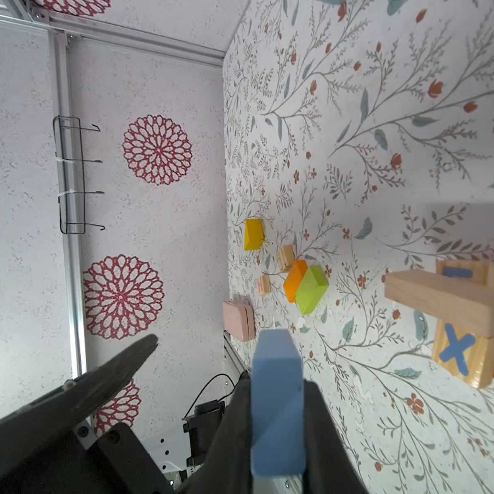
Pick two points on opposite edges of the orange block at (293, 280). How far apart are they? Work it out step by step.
Actual size ≈ 6.0 cm
Edge pixels: (287, 299), (301, 260)
Size in pixels = √((301 - 287)² + (299 - 260)²) = 41 px
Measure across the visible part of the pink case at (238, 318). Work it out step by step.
Actual size ≈ 7.6 cm
Edge pixels: (237, 303), (240, 341)
Size in pixels = √((240 - 237)² + (341 - 303)²) = 38 px
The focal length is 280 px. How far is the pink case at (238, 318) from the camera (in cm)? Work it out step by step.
Depth = focal length × actual size / size in pixels = 280 × 7.6 / 38 = 56.0 cm
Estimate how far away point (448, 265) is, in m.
0.164
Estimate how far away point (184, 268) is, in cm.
78.3
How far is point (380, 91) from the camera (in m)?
0.243
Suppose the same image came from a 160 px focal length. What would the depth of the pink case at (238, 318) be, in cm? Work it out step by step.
Depth = focal length × actual size / size in pixels = 160 × 7.6 / 38 = 32.0 cm
